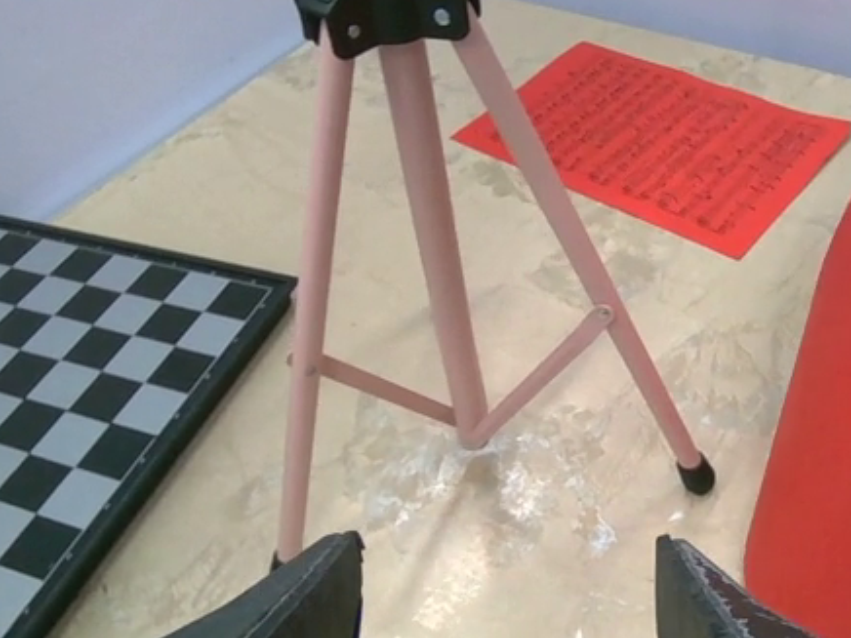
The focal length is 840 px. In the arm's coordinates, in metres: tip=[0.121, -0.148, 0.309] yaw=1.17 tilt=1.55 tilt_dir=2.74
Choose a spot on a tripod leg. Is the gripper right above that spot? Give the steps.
Tripod leg: pixel (483, 65)
Where the gripper would land: below the picture
Offset right in the picture ~ -0.017 m
Offset up in the picture ~ 0.231 m
Picture right, in the arm's axes = (cos(yaw), sin(yaw)) = (cos(1.17), sin(1.17)) = (0.390, 0.921)
Picture up, in the arm's axes = (-sin(yaw), cos(yaw)) = (-0.921, 0.390)
Move = offset right * picture right + offset up * picture up = -0.017 * (0.390, 0.921) + 0.231 * (-0.921, 0.390) = (-0.219, 0.074) m
Target = tip + move = (0.121, -0.148) + (-0.219, 0.074) = (-0.098, -0.074) m
Length of the move = sqrt((-0.219)**2 + 0.074**2) = 0.231 m
Lined up (within 0.02 m)? 0.231 >= 0.02, so no
